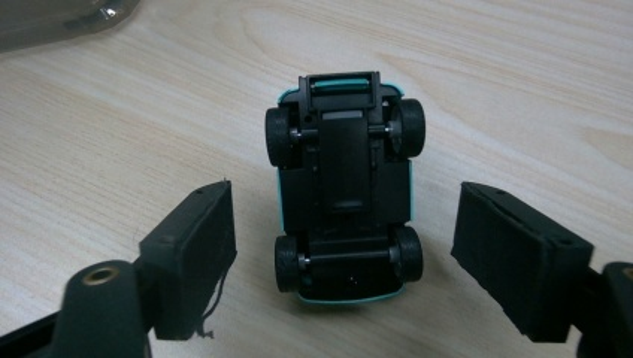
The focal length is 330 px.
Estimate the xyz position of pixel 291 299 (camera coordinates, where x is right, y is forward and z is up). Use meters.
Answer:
(-0.008, 0.108, -0.040)

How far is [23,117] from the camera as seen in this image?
0.138 meters

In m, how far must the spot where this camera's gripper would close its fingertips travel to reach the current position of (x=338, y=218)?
0.019

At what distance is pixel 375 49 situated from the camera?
0.480 ft

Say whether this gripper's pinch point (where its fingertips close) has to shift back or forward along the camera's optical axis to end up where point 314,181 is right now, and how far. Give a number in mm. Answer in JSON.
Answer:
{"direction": "back", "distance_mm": 20}

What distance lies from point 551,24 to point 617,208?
0.088 m

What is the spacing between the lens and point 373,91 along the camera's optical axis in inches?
3.45

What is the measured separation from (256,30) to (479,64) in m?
0.103

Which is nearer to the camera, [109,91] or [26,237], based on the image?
[26,237]

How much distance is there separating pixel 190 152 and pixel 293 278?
69 millimetres

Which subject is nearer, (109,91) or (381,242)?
(381,242)

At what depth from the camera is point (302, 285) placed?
0.315 feet

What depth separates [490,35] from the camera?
148mm

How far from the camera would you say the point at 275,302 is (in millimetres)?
108

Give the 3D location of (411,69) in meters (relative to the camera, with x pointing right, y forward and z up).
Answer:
(0.042, 0.142, 0.048)

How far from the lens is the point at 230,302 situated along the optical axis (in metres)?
0.108

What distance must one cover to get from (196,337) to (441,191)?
3.88 inches

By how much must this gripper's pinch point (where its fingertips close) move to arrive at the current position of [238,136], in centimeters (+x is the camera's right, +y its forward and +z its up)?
(-4.0, 1.9, 2.4)

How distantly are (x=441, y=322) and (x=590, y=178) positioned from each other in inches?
3.15

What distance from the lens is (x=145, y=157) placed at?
0.424 ft

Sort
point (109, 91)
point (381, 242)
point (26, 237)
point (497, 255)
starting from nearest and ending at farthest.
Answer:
point (497, 255)
point (381, 242)
point (26, 237)
point (109, 91)

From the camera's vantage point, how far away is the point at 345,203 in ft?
0.303

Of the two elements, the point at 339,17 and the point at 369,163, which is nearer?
the point at 369,163

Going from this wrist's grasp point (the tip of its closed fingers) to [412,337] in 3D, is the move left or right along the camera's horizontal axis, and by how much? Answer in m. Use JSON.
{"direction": "right", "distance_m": 0.022}

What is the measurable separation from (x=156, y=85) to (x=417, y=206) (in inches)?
4.78

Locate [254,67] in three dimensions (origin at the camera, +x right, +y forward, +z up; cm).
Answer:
(-2.7, 14.4, 4.9)

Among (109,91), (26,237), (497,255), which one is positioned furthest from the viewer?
(109,91)
